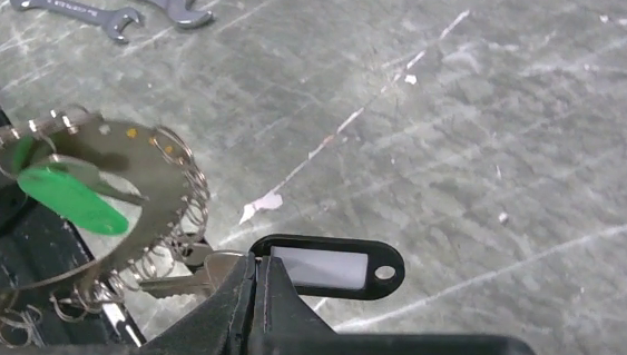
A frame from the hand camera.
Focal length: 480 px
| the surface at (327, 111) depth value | 0.345 m |
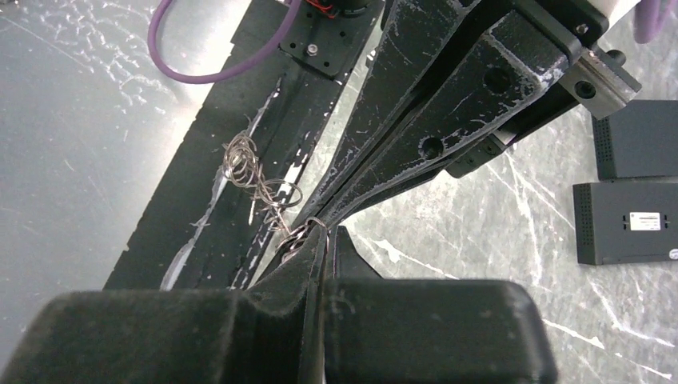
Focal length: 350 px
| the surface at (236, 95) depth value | 0.356 m |
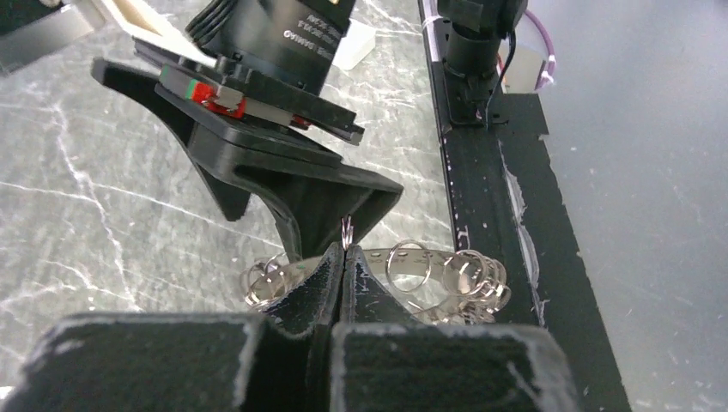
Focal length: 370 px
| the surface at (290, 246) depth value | 0.171 m |
